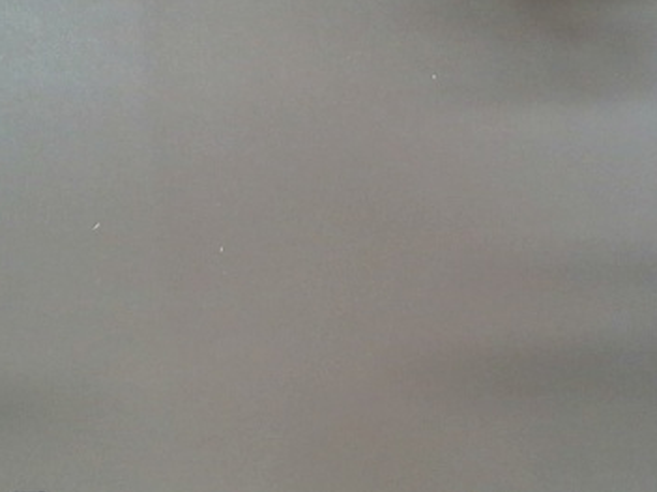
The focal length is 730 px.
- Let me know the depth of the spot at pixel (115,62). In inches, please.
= 21.4
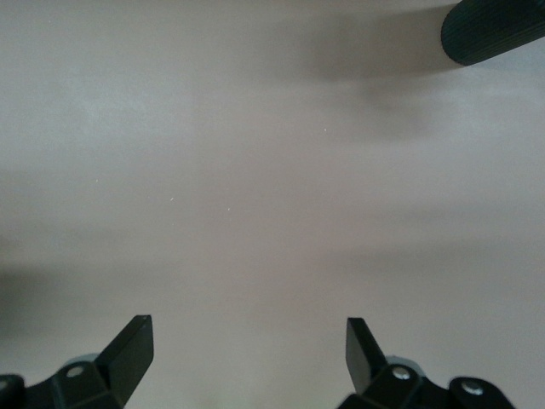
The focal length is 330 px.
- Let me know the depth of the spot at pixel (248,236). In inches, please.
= 22.8
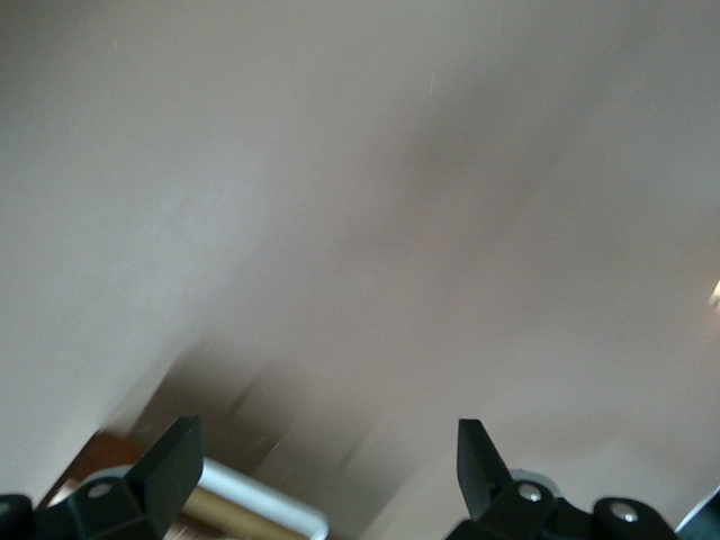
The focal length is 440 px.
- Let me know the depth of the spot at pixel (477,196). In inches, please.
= 20.6
